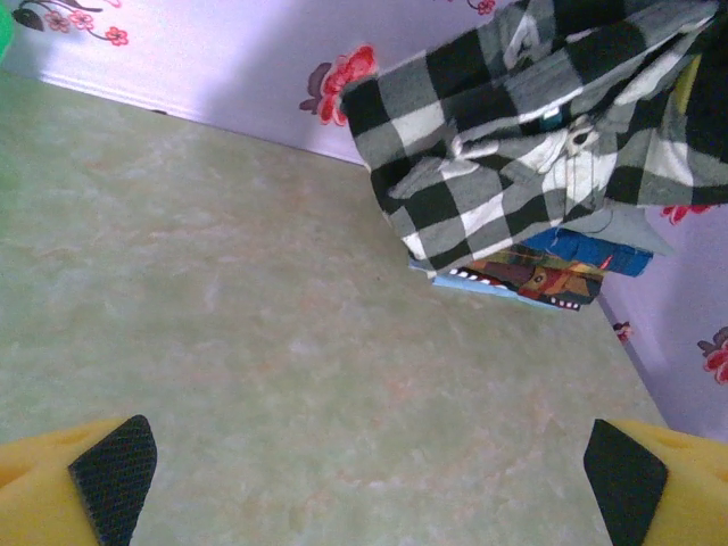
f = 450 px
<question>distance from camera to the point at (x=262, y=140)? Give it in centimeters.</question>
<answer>60.4 cm.</answer>
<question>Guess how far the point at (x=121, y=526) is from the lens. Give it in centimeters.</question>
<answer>8.2 cm.</answer>
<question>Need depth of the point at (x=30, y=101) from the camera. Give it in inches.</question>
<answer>17.8 in.</answer>
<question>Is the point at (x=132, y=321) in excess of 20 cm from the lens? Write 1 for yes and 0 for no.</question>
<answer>1</answer>
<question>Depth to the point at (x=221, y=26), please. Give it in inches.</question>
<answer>18.7 in.</answer>
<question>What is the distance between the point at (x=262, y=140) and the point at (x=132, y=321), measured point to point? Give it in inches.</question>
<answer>12.6 in.</answer>
